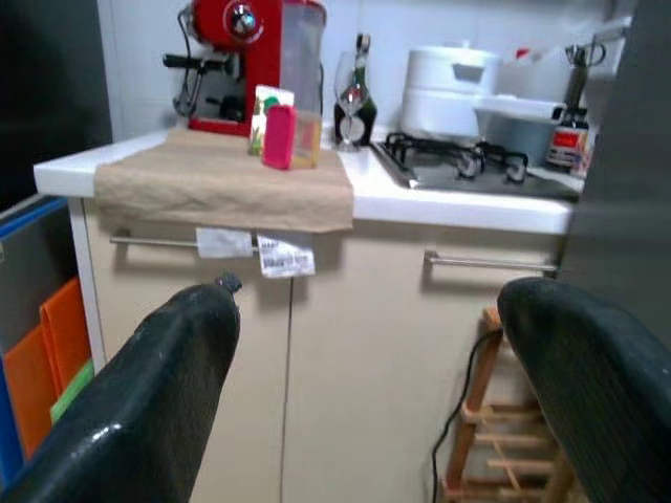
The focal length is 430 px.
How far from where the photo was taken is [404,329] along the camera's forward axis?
0.650 meters

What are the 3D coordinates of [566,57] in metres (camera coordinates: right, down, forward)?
(0.468, -0.418, 0.884)

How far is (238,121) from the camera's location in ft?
2.819

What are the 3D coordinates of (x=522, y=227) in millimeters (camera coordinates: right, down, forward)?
(247, -40, 584)

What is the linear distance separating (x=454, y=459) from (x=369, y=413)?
0.170 metres

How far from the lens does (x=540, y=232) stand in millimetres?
588

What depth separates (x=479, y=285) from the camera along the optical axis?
62.6 cm

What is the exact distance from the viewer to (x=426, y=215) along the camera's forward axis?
57.2 centimetres

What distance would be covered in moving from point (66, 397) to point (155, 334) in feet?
2.272

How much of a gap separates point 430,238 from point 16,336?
0.565 metres

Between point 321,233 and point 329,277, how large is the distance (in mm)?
68

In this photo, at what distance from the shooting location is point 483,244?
1.972 feet

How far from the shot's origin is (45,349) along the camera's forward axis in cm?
59.7

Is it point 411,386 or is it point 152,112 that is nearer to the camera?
point 411,386

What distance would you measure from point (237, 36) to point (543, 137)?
0.640m

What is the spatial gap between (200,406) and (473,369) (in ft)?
2.130

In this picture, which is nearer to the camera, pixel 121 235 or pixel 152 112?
pixel 121 235

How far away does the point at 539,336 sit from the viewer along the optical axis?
87 mm

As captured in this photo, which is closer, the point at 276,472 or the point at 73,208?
the point at 73,208

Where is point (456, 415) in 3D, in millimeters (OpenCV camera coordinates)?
(190, 263, 711)

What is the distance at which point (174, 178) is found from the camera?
53.4 cm
